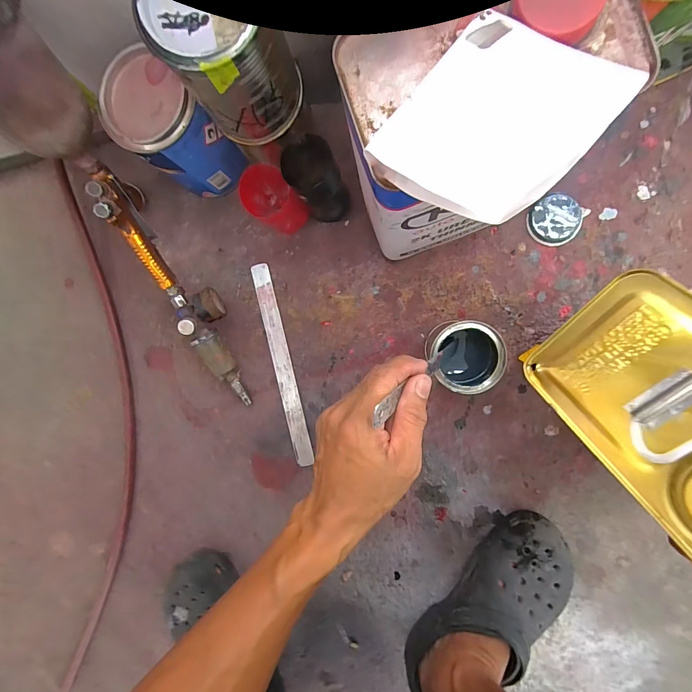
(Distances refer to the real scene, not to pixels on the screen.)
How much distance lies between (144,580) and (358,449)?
0.53m

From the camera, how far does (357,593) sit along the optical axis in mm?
491

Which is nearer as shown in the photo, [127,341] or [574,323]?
[574,323]

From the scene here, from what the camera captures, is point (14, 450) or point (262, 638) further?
point (14, 450)

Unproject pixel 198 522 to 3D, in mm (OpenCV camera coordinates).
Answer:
(-220, 265, 524)

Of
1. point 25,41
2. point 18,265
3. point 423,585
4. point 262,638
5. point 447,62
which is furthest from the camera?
point 18,265

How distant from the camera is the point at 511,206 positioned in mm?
200

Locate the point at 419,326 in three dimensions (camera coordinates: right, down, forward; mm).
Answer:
(97, -25, 462)

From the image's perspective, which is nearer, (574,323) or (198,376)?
(574,323)

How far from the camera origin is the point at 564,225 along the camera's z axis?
0.42m

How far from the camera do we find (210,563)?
488 millimetres

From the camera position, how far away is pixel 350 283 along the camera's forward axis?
471mm

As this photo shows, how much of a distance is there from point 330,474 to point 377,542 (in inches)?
11.44

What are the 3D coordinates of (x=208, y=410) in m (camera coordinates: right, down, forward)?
(-0.200, 0.094, 0.509)

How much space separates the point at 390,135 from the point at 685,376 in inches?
8.59

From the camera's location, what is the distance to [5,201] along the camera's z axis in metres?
0.53

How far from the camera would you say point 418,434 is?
25.9 centimetres

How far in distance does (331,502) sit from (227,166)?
1.361ft

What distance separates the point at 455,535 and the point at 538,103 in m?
0.48

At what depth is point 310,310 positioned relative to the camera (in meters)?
0.48

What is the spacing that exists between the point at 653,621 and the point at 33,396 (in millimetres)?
926

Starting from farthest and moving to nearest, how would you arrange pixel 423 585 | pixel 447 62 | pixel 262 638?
pixel 423 585 > pixel 262 638 > pixel 447 62

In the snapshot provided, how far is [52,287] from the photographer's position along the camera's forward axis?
0.54m
